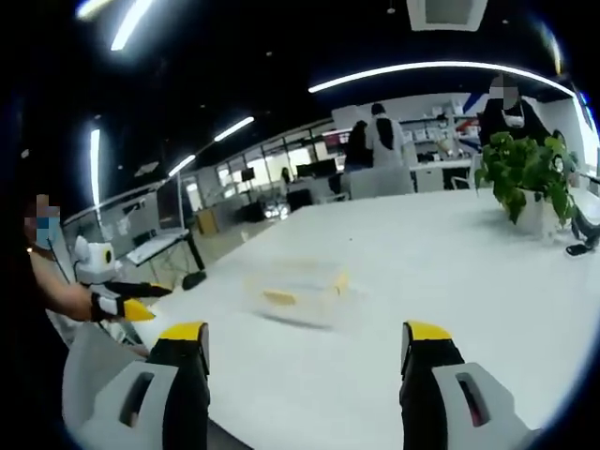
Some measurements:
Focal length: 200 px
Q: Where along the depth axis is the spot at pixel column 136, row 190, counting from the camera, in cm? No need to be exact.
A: 397 cm.
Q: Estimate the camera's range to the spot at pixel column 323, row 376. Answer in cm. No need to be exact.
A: 21 cm.
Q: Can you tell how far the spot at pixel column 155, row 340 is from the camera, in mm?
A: 317 mm.
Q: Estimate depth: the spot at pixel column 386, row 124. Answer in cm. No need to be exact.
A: 204 cm.
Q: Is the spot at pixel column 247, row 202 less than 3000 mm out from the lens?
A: No.
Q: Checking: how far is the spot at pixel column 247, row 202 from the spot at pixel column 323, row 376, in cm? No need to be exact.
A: 530 cm.
